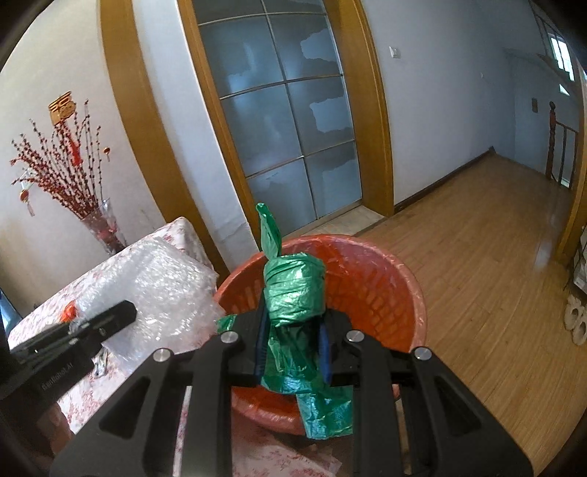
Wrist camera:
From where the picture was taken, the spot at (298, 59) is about 41.9 inches away.
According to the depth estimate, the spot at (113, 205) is 29.7 inches from the camera.
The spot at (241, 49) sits 35.8 inches from the camera.
